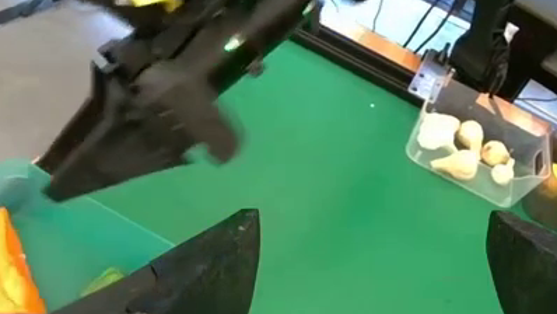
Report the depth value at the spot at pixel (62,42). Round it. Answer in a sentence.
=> I'd estimate 73 inches.
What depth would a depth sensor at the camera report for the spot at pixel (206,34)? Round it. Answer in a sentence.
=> It's roughly 10 inches from the lens.
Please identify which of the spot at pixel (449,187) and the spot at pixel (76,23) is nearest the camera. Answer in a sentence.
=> The spot at pixel (449,187) is closer to the camera.
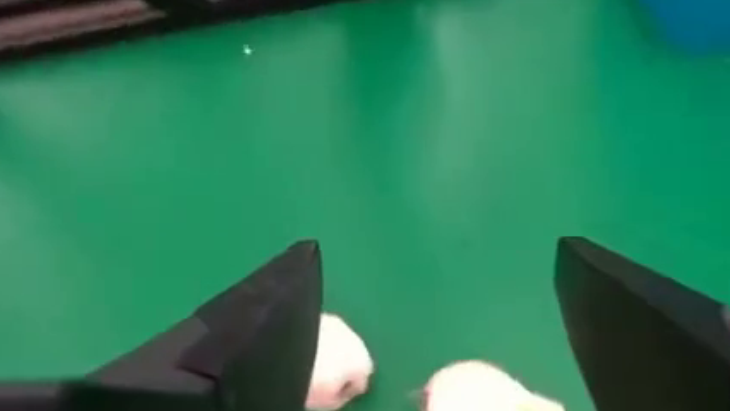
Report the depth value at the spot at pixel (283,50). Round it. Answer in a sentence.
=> I'd estimate 16 inches.
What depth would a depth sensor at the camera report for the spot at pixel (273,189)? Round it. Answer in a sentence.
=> It's roughly 14 inches from the lens.
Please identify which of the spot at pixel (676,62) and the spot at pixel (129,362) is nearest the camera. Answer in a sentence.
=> The spot at pixel (129,362) is closer to the camera.
